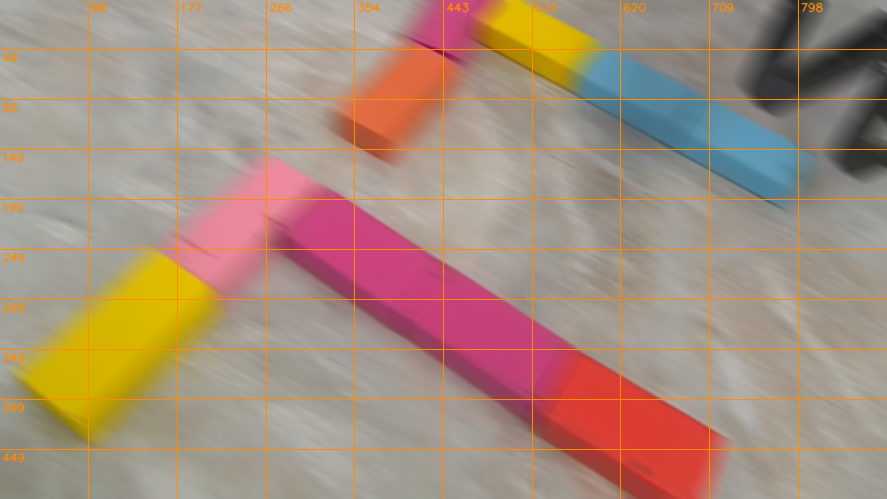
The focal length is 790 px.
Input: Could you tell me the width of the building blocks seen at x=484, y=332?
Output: I'd estimate 3.1cm.
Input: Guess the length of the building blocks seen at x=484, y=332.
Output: 6.0cm.
